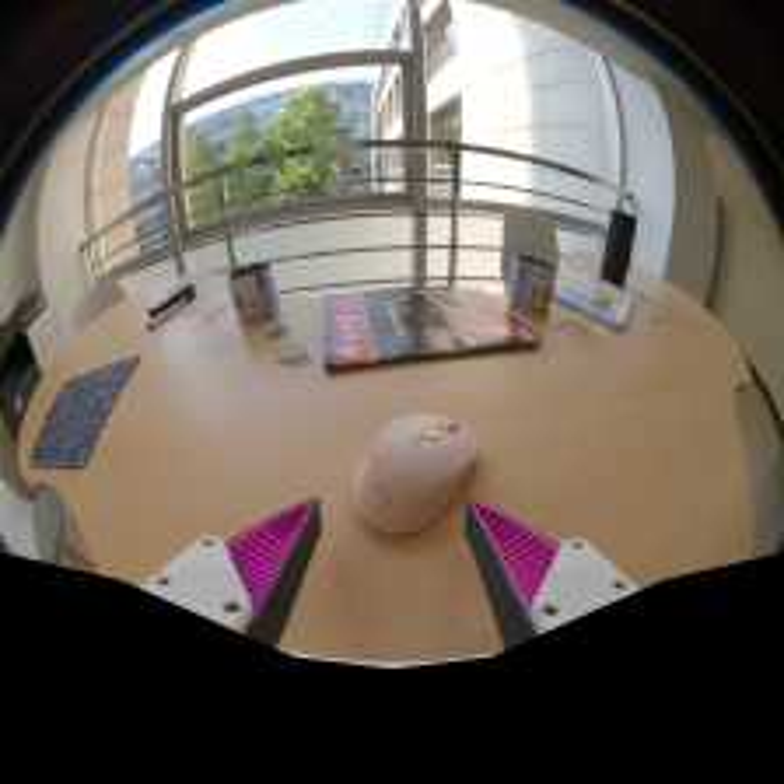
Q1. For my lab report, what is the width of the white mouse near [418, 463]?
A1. 6.1 centimetres

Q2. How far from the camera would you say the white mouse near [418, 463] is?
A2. 20.4 centimetres

